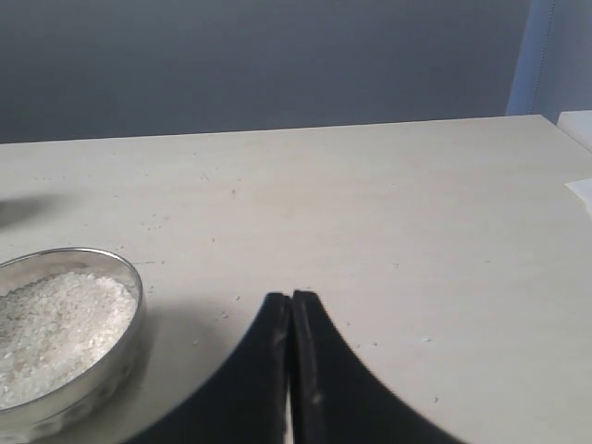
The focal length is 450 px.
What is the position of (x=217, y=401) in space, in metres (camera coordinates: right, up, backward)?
(-0.012, -0.030, -0.069)

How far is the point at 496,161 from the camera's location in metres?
0.56

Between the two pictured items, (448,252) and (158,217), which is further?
(158,217)

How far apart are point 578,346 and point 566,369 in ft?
0.09

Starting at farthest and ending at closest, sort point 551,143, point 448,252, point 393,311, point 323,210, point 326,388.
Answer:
point 551,143
point 323,210
point 448,252
point 393,311
point 326,388

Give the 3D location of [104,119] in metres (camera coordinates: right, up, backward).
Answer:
(-0.362, 0.157, -0.869)

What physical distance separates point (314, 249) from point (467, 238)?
0.15 metres

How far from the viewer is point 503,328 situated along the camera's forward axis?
0.34 meters

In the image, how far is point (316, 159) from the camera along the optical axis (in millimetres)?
587

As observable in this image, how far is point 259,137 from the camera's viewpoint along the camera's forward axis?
0.65 metres

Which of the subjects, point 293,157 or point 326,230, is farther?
point 293,157

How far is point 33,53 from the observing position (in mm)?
793

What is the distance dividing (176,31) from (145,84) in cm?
11.4

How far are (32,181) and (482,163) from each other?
55.6 cm

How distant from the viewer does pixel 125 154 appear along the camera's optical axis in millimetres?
630

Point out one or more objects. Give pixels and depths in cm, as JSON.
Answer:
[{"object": "bowl", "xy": [125, 355], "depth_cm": 27.8}]

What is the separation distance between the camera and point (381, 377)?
1.022 ft

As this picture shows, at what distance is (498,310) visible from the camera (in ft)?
1.17
